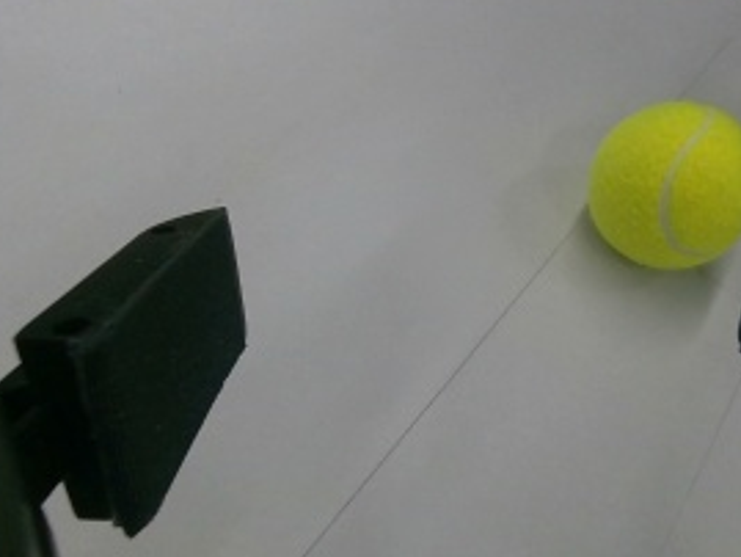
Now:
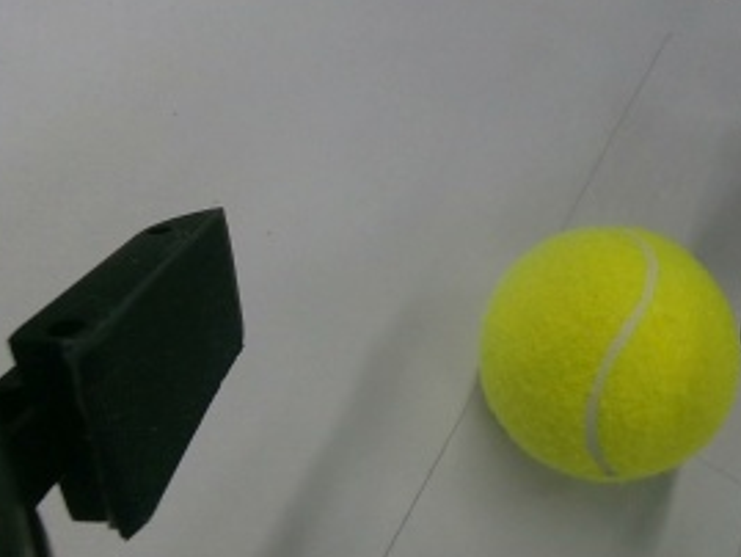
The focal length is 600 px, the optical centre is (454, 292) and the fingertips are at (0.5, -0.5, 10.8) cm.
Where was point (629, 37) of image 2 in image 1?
[699, 33]
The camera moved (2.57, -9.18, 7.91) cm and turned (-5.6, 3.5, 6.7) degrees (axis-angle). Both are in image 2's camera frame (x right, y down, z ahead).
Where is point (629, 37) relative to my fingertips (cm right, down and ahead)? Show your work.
In image 1: (699, 33)
Lens distortion: small
Corrected for the turn = (699, 33) rotated by (5.6, -3.5, -6.7) degrees = (633, -59)
Shift in y = -59 - 37 = -96 px
Pixels from centre = -59 - 292 = -351 px
Depth = (focal length × move down - pixels from centre × move ahead) / shift = (600 × (-9.18) - (-351) × 7.91) / (-96) = (-5508 - (-2776.41)) / (-96) = -2731.59 / (-96) = 28.5 cm
Right of the camera = (x - centre x) × depth / focal length = (629 - 454) × 28.5 / 600 = 8.3 cm
Down from the camera = (y - centre y) × depth / focal length = (37 - 292) × 28.5 / 600 = -12.1 cm
From the fingertips = (right, down, depth) - fingertips = (8.3, -12.1, 28.5) - (0.5, -0.5, 10.8) = (7.8, -11.6, 17.7) cm
Between the fingers? no
